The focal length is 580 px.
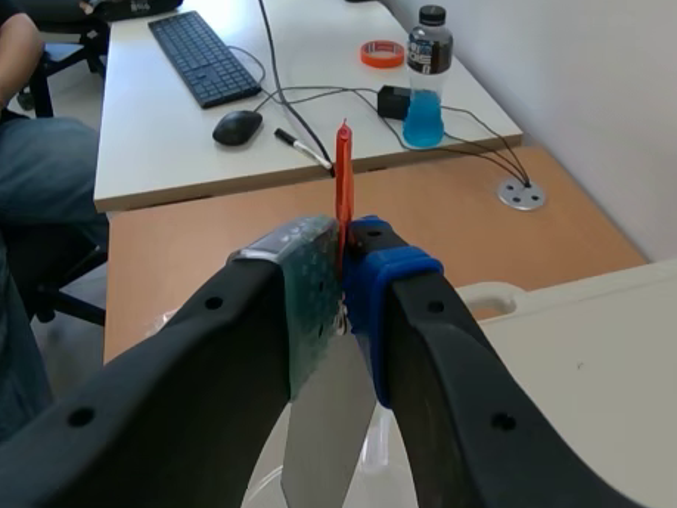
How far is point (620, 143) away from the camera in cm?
77.0

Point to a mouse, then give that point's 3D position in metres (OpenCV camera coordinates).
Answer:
(236,126), at (-0.165, -0.209, 0.957)

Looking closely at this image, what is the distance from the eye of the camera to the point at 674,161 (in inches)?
26.69

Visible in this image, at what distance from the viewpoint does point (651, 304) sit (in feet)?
1.397

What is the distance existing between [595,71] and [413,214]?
33.5 centimetres

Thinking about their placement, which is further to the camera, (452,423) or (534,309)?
(534,309)

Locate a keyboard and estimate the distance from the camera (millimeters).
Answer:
(208, 58), 1153 millimeters

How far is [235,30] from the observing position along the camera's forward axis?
127.2 cm

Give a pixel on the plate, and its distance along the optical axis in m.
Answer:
(387, 486), 0.271 m

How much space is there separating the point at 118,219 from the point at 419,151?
0.467m

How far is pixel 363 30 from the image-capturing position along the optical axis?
1.275 metres

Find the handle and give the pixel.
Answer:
(344,179)

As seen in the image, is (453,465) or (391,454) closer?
(453,465)

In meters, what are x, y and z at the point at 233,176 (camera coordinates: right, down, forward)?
(-0.158, -0.119, 0.897)

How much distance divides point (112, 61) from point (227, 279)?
122.9 centimetres

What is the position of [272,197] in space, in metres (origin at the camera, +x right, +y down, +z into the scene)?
(-0.098, -0.085, 0.875)

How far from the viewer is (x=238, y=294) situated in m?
0.095

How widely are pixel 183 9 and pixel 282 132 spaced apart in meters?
0.602

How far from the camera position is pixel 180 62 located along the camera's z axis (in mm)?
1148

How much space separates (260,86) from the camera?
3.505ft

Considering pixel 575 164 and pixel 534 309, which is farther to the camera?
pixel 575 164
